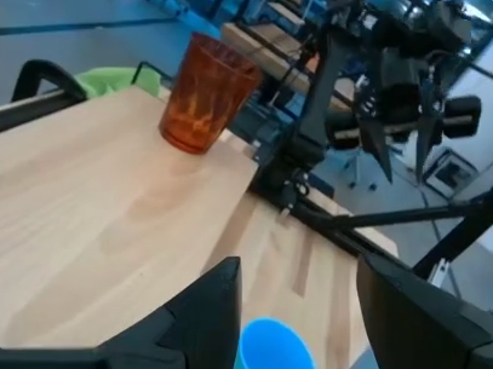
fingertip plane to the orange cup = 13 inches
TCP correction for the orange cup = left: 3 inches / up: 1 inch
